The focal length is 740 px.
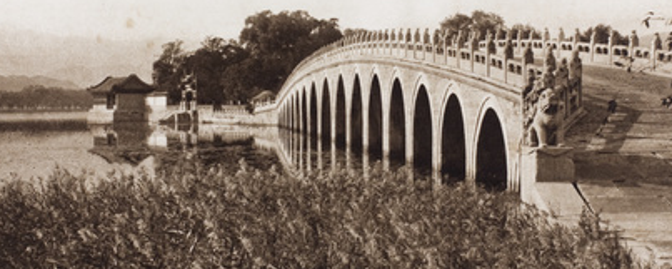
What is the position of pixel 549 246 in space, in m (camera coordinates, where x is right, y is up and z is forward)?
(2.14, -1.12, 7.58)

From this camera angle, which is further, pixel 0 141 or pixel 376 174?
pixel 0 141

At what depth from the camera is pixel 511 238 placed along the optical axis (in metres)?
8.58

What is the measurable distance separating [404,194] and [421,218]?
7.91 feet

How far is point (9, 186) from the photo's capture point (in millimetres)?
12176

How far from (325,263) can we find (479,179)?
13652mm

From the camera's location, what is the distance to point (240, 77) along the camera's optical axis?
232ft

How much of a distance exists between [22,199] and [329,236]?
5680 mm

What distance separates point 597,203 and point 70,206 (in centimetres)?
783

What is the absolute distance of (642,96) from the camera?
1752 cm

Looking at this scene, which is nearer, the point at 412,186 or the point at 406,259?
the point at 406,259

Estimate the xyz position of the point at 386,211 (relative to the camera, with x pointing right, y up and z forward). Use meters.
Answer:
(0.69, -1.06, 10.24)

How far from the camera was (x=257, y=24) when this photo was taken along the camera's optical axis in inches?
2828

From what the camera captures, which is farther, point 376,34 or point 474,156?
point 376,34

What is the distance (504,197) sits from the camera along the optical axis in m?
13.0

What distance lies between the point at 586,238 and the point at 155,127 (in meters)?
61.2

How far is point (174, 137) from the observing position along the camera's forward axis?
49.8m

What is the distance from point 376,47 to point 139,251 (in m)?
24.7

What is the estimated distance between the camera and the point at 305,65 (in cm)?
4859

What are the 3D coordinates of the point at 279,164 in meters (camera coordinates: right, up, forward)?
(-2.37, -1.25, 30.59)

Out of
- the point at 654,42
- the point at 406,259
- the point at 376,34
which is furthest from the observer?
the point at 376,34

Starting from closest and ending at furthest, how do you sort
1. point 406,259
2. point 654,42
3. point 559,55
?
point 406,259, point 654,42, point 559,55

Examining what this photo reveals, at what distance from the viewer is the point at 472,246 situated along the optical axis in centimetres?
787
